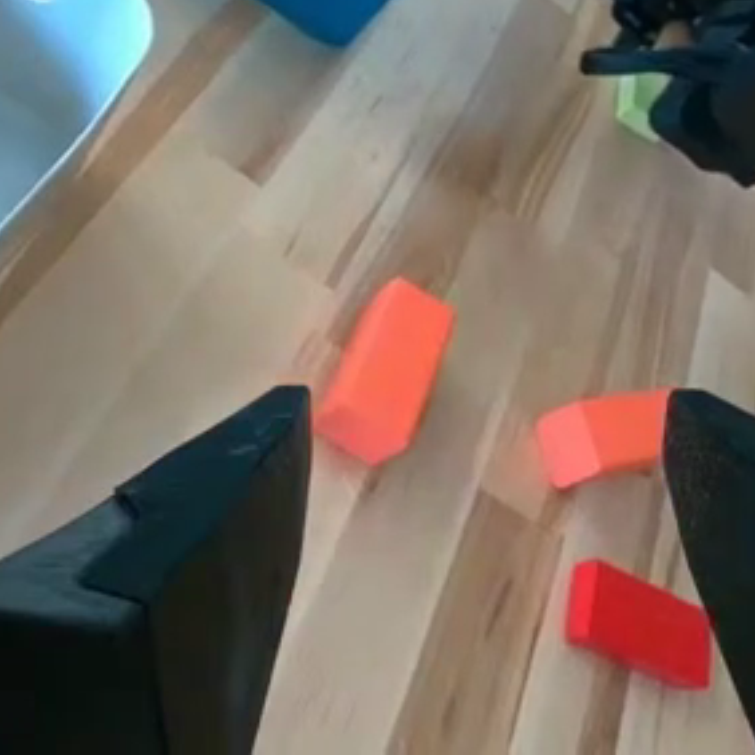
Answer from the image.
**Image question: is the orange block at (381, 384) up or down from the red block at (638, 622)?**
up

**Is the red block at (638, 622) to the right of the orange block at (381, 384) or to the left of it, in the image?**
right

**Hey, quick question: would the orange block at (381, 384) be too wide for the gripper if the fingers open to 0.073 m? Write 1 for yes and 0 for no.**
0

